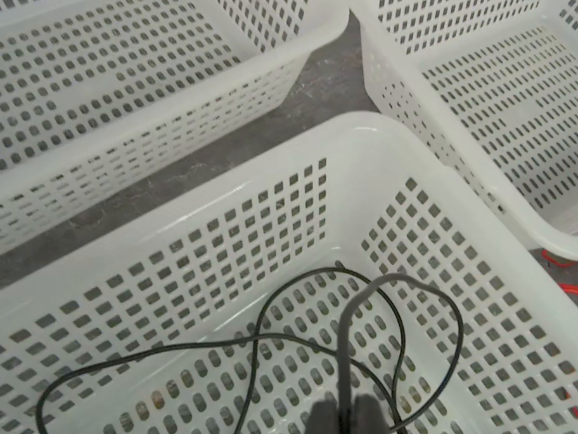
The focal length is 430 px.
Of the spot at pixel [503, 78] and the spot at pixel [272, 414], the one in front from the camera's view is the spot at pixel [272, 414].
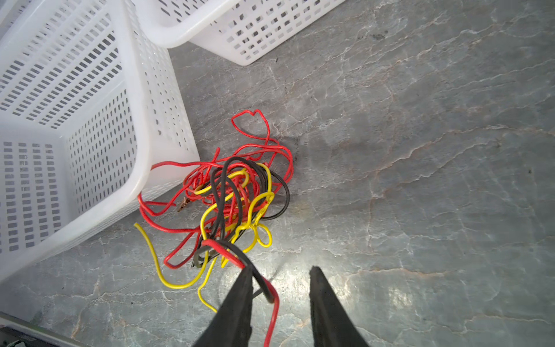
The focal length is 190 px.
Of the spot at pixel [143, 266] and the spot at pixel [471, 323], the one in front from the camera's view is the spot at pixel [471, 323].
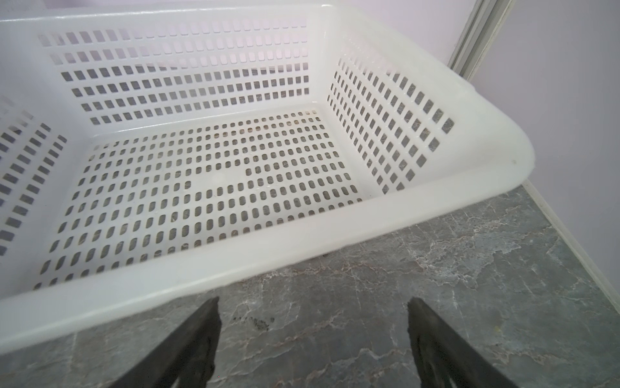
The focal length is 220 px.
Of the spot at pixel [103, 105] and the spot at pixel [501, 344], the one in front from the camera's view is the spot at pixel [501, 344].
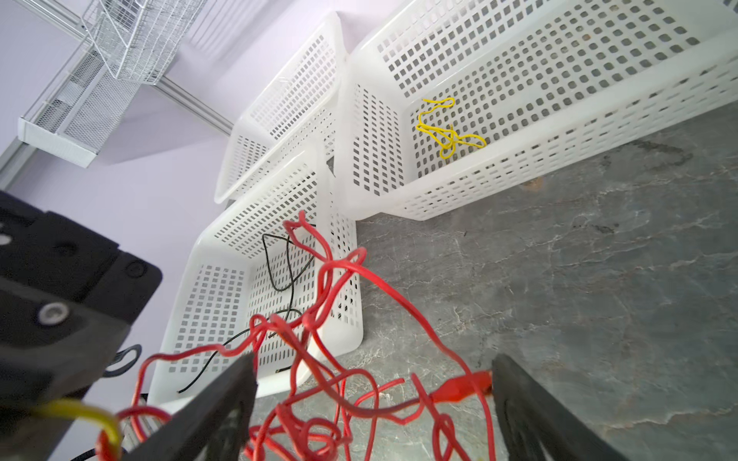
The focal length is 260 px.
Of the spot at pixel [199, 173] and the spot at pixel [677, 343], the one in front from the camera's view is the spot at pixel [677, 343].
